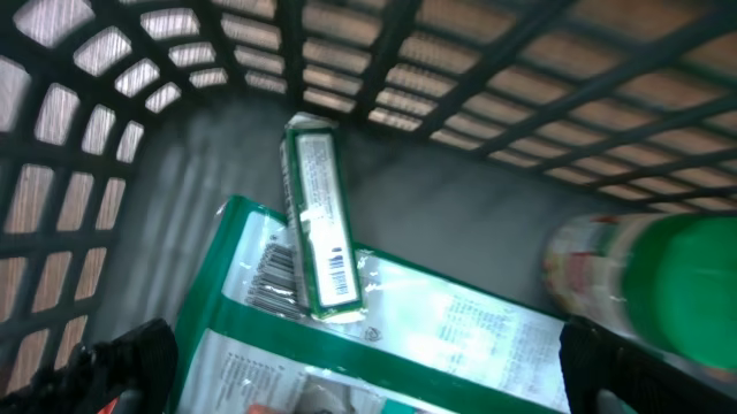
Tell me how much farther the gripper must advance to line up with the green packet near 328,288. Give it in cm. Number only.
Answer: 7.0
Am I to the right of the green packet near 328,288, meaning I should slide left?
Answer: yes
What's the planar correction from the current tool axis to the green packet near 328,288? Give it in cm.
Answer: left 1.8; down 3.8
